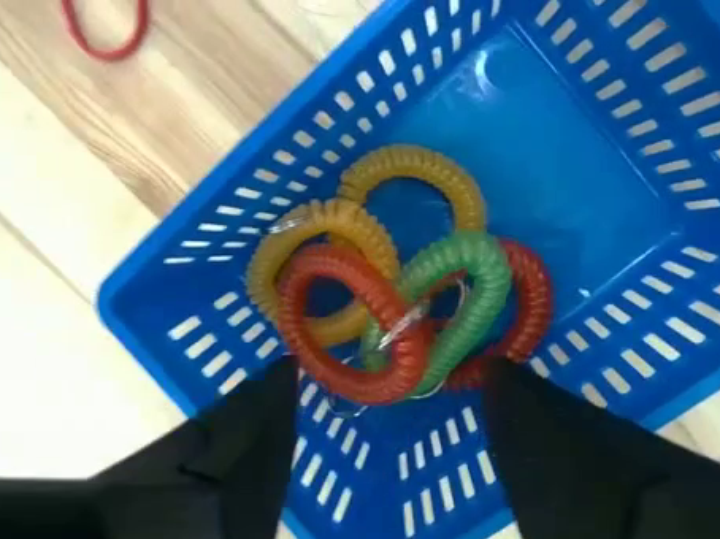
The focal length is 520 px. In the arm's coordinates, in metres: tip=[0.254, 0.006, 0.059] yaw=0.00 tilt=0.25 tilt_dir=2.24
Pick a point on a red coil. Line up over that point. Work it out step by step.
Red coil: at (332, 262)
Going straight down, the gripper lands at: (399, 336)
Gap right in the picture ≈ -0.021 m
Gap up in the picture ≈ 0.018 m
Picture right, in the arm's axes = (cos(yaw), sin(yaw)) = (cos(0.00), sin(0.00)) = (1.000, 0.000)
Picture up, in the arm's axes = (-sin(yaw), cos(yaw)) = (0.000, 1.000)
Move = gap right × picture right + gap up × picture up = -0.021 × (1.000, 0.000) + 0.018 × (0.000, 1.000) = (-0.021, 0.018) m
New position = tip + move = (0.254, 0.006) + (-0.021, 0.018) = (0.233, 0.024) m
Length of the move = √((-0.021)² + 0.018²) = 0.028 m
Lined up before the move (within 0.02 m)? 0.028 ≥ 0.02, so no
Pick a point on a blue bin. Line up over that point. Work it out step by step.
Blue bin: at (631, 126)
Going straight down, the gripper lands at: (399, 336)
Gap right in the picture ≈ 0.065 m
Gap up in the picture ≈ 0.058 m
Picture right, in the arm's axes = (cos(yaw), sin(yaw)) = (cos(0.00), sin(0.00)) = (1.000, 0.000)
Picture up, in the arm's axes = (-sin(yaw), cos(yaw)) = (0.000, 1.000)
Move = gap right × picture right + gap up × picture up = 0.065 × (1.000, 0.000) + 0.058 × (0.000, 1.000) = (0.065, 0.058) m
New position = tip + move = (0.254, 0.006) + (0.065, 0.058) = (0.319, 0.064) m
Length of the move = √(0.065² + 0.058²) = 0.087 m
Lined up before the move (within 0.02 m)? 0.087 ≥ 0.02, so no
